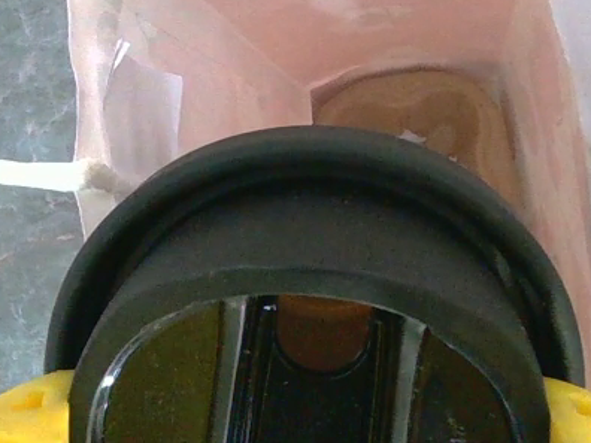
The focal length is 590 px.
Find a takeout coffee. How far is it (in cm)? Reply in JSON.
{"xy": [305, 288], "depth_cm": 7.0}
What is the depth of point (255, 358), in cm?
9.1
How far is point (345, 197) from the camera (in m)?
0.09
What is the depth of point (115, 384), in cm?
7.9
